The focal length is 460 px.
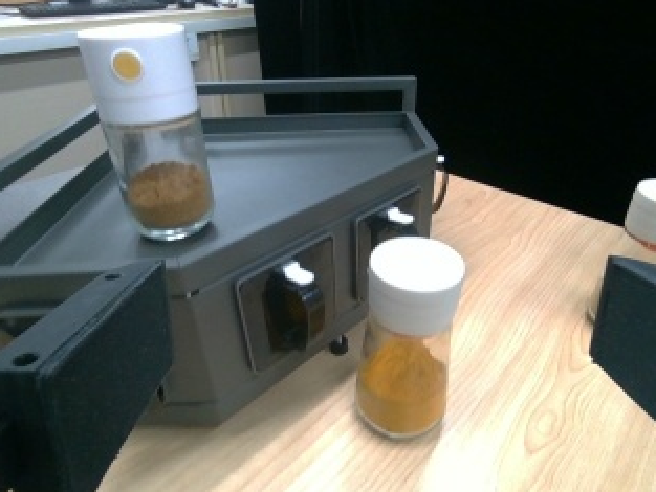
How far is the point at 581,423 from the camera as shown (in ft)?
1.12

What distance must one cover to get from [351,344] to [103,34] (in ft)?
0.98

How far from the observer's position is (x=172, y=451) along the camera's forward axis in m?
0.32

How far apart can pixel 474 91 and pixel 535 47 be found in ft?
0.55

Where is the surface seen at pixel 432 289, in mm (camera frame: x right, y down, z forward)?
(57, 24, 249)

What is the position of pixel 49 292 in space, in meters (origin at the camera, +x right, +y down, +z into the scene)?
(-0.153, 0.025, 0.250)

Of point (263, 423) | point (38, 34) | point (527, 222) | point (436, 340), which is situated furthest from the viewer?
point (38, 34)

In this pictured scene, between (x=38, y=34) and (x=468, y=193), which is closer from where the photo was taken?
(x=468, y=193)

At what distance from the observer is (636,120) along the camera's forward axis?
0.76m

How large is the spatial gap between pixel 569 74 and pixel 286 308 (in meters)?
0.78

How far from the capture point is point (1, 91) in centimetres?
129.3

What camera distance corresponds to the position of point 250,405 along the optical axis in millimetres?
354

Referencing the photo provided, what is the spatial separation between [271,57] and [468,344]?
1.61 metres

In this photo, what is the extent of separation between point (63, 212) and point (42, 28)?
4.335ft

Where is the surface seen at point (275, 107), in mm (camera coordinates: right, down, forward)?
(-202, -535, 1768)

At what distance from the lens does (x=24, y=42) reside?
49.90 inches

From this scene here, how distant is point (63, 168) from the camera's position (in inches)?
58.51

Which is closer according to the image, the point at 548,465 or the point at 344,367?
the point at 548,465

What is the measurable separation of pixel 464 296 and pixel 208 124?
1.082ft

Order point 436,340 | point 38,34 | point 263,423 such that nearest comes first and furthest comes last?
point 436,340, point 263,423, point 38,34

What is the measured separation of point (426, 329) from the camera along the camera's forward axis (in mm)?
265

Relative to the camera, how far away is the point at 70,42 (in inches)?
52.84

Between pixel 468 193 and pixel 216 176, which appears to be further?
pixel 468 193
